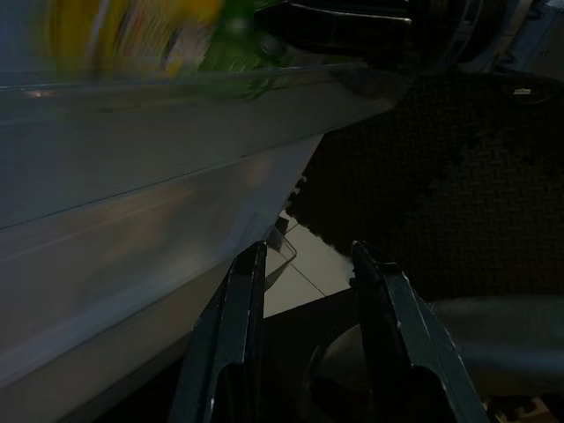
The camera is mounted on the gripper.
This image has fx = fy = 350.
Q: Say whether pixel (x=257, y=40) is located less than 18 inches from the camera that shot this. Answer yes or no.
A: yes
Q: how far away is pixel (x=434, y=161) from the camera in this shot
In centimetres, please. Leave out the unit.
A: 83.7
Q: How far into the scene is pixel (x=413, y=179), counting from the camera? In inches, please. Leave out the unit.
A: 34.0
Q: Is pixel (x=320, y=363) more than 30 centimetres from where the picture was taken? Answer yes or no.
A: yes
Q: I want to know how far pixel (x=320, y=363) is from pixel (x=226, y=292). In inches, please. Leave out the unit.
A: 17.6
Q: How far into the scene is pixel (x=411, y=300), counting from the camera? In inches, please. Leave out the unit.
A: 3.2
